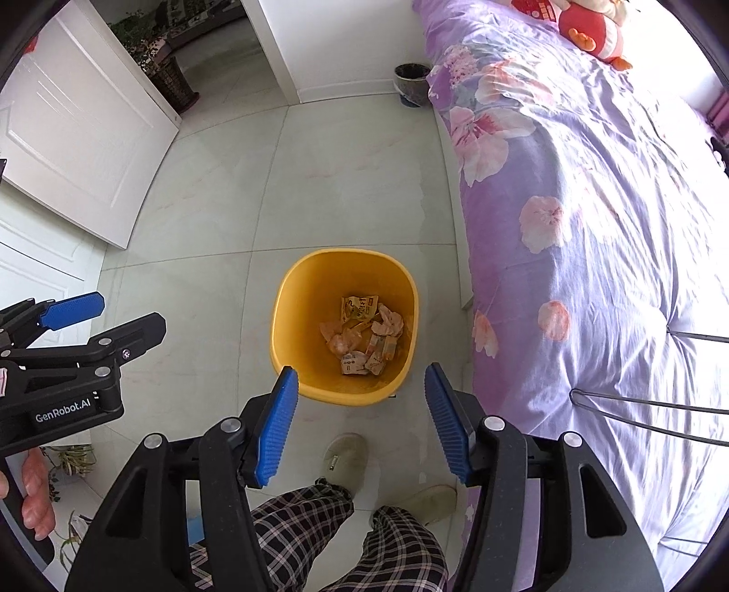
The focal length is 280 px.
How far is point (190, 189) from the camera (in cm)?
100.6
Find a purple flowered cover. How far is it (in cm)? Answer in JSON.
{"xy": [598, 237], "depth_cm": 25.5}
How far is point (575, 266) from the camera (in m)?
0.253
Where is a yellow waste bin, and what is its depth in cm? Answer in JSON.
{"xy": [312, 288], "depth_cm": 49.9}
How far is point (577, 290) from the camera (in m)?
0.248
